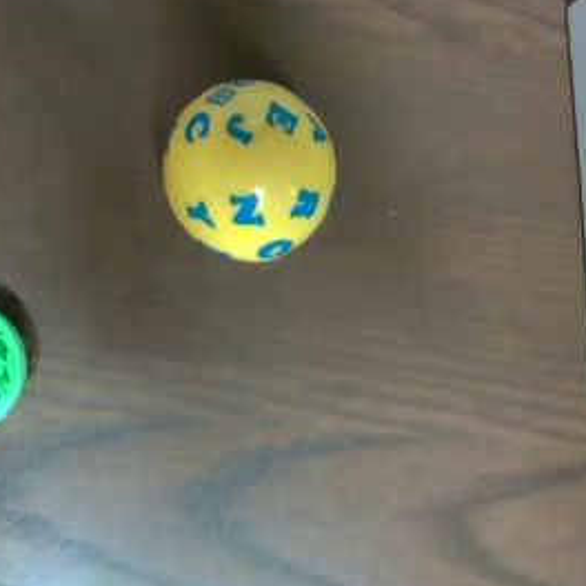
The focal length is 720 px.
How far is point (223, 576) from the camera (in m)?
0.308
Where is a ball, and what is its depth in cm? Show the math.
Position in the image: (247, 165)
Endpoints: (187, 107), (311, 231)
Size in the image = sqrt((311 - 187)^2 + (231 - 107)^2) = 175 px
Real size ≈ 6.2 cm
Distance from the camera = focal length * real size / size in the image = 720 * 6.2 / 175 = 25.5 cm
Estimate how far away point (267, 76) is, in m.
0.311
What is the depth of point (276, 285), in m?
0.312
